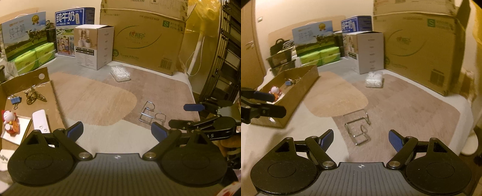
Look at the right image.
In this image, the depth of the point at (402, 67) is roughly 42.9 cm.
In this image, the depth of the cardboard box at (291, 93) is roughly 29.5 cm.
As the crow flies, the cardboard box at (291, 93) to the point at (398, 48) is 42.9 cm.
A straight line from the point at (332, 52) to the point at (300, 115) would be 50.8 cm long.
